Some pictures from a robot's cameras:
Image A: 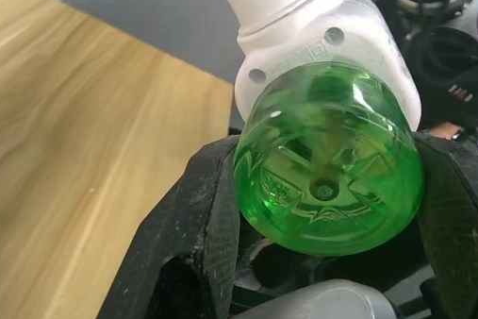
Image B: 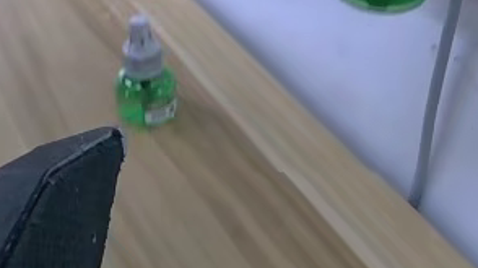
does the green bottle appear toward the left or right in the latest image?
left

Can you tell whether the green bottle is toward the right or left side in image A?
right

